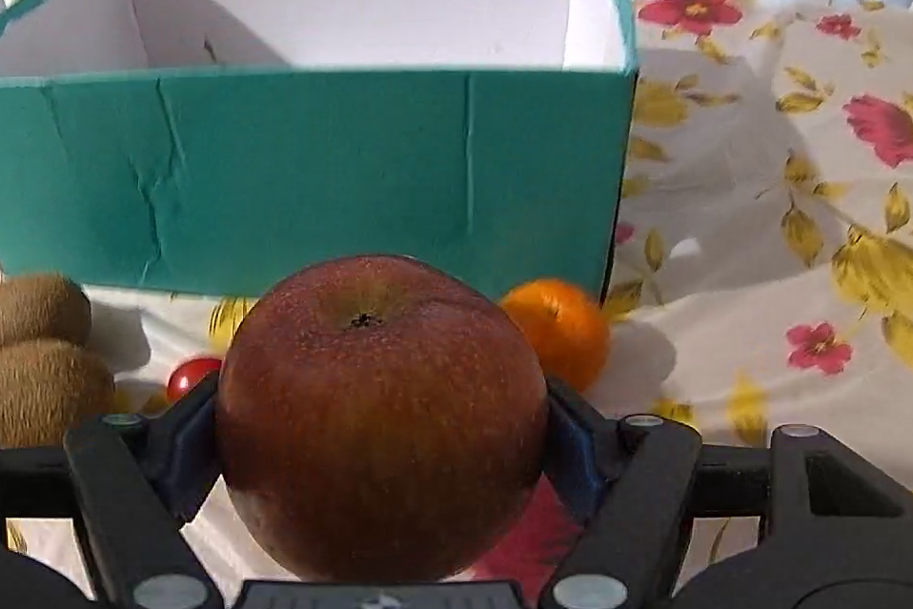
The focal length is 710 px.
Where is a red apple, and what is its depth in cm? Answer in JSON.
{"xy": [378, 394], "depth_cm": 9.5}
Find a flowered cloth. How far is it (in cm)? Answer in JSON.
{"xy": [860, 239], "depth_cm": 29.9}
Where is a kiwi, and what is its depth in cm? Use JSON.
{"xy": [45, 304], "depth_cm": 25.9}
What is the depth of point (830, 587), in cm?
5.0
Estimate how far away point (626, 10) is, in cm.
26.2
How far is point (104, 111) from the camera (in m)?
0.243
